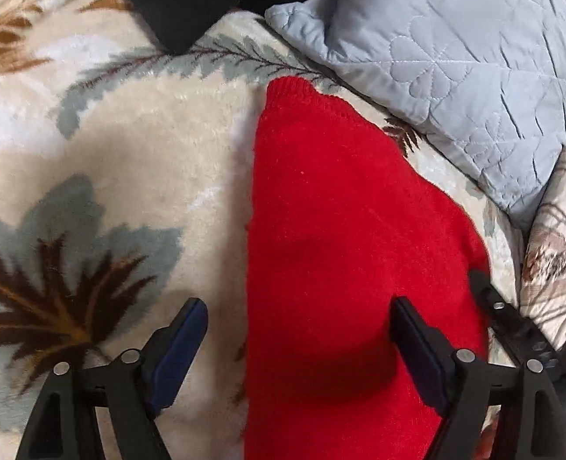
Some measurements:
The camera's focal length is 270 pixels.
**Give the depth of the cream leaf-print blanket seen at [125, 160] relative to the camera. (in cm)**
11.8 cm, roughly.

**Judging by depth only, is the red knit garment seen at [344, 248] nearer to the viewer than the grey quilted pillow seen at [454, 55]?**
yes

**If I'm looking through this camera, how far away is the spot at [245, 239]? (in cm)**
The depth is 13.8 cm.

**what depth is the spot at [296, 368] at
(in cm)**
The depth is 8.5 cm.

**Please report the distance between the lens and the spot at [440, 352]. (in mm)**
Close to 68 mm.

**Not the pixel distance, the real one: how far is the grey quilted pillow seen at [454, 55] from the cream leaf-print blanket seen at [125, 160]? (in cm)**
That's roughly 25.5 cm.

